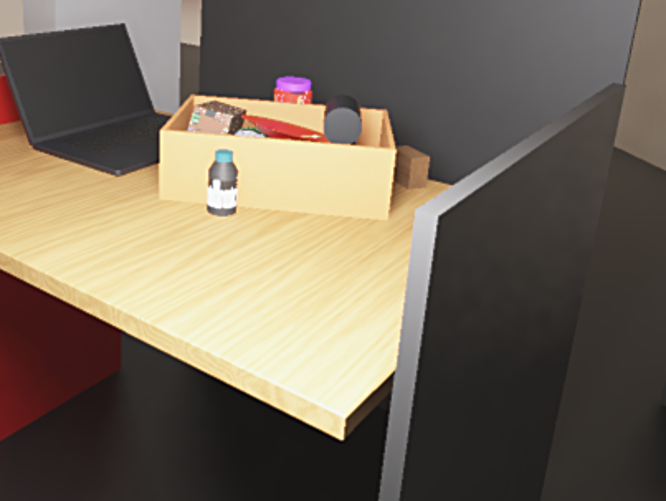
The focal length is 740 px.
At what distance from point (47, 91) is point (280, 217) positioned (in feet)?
1.997

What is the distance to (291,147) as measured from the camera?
3.891 ft

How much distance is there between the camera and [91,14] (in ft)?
8.608

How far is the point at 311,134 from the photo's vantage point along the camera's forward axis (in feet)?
4.512

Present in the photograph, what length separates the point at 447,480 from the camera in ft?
2.908

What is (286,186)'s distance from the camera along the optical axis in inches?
47.77

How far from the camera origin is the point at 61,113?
146.2cm

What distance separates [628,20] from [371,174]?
2.221ft

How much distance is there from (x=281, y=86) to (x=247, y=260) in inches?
19.98

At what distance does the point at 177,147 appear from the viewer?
1188 millimetres

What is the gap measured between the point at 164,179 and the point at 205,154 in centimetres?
8.4

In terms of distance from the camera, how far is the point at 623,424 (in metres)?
2.188

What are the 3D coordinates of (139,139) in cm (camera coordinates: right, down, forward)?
(-39.4, -22.6, 147.4)

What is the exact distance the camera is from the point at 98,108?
1543 mm

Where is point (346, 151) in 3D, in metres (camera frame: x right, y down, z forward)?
(0.021, -0.160, 1.187)

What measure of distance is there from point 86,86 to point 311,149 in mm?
626

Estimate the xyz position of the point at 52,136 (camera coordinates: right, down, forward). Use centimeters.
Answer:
(-56.5, -22.8, 143.6)
